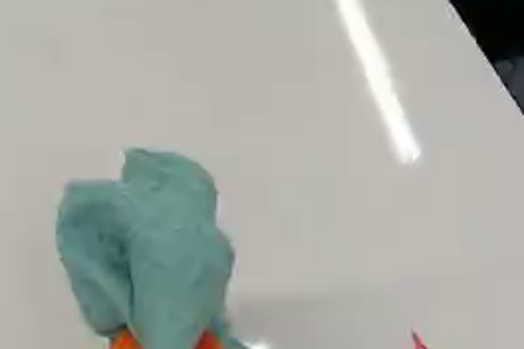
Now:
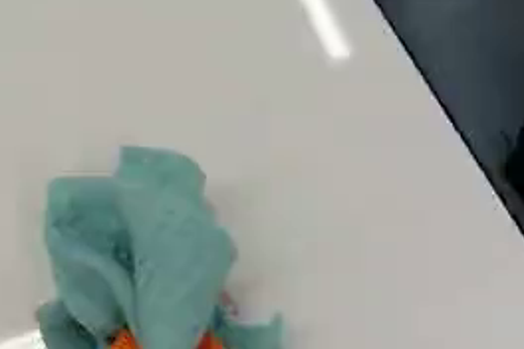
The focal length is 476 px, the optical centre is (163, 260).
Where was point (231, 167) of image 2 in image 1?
[423, 247]
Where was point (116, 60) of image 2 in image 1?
[333, 156]
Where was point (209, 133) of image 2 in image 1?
[406, 220]
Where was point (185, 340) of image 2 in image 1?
moved
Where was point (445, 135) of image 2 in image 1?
out of view
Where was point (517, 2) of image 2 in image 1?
out of view
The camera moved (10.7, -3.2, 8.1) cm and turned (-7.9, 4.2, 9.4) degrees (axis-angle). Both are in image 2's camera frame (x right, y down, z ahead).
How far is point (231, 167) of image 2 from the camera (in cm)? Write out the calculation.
Match in image 1: (423, 247)
Lens distortion: small
Without the rotation = (423, 247) rotated by (7.9, -4.2, -9.4) degrees = (373, 144)
Disparity in x = 373 - 231 = 142 px
Pixels from centre = 373 - 163 = 210 px
Depth = (focal length * move right - pixels from centre * move ahead) / disparity = (476 * 10.7 - 210 * 8.1) / 142 = (5093.2 - 1701) / 142 = 3392.2 / 142 = 23.9 cm
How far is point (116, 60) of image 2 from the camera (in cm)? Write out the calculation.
Match in image 1: (333, 156)
Lens distortion: small
Without the rotation = (333, 156) rotated by (7.9, -4.2, -9.4) degrees = (276, 63)
Disparity in x = 276 - 116 = 160 px
Pixels from centre = 276 - 163 = 113 px
Depth = (focal length * move right - pixels from centre * move ahead) / disparity = (476 * 10.7 - 113 * 8.1) / 160 = (5093.2 - 915.3) / 160 = 4177.9 / 160 = 26.1 cm
